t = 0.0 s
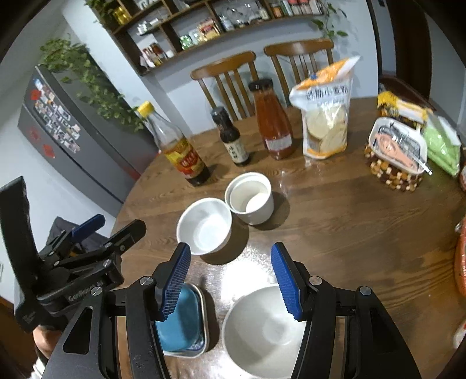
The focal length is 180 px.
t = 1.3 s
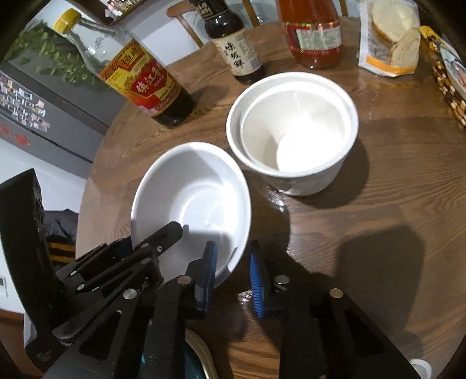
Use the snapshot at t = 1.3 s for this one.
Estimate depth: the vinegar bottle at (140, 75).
5.8 inches
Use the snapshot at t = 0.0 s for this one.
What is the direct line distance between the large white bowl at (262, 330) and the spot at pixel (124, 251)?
9.3 inches
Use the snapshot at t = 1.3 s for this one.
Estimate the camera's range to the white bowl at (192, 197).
6.8 inches
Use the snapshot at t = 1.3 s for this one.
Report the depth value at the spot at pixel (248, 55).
6.3 inches
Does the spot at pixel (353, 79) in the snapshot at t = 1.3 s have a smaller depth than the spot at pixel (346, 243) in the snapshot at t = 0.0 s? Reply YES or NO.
YES
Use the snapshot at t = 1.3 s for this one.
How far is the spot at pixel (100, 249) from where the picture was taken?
5.5 inches
